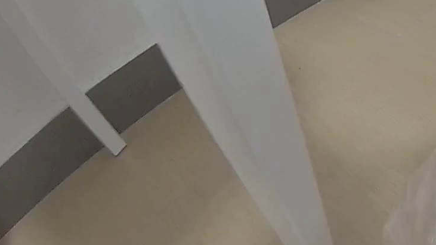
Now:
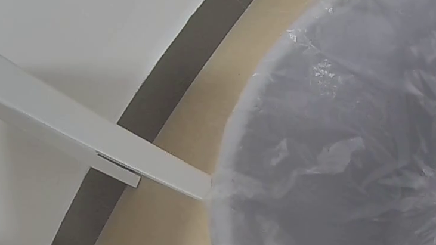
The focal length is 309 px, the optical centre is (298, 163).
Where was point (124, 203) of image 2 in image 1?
[91, 170]
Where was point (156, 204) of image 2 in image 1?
[141, 187]
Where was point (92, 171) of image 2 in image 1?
[68, 111]
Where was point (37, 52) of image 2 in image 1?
out of view
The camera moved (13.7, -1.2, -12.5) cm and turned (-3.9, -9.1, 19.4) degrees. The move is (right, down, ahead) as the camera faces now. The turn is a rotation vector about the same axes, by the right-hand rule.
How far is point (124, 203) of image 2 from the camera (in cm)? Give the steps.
Same point in image 1: (91, 170)
Lens distortion: too large to triangulate
Depth ≈ 61.0 cm
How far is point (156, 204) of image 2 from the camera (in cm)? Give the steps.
Same point in image 1: (141, 187)
Lens distortion: too large to triangulate
Depth ≈ 55.3 cm
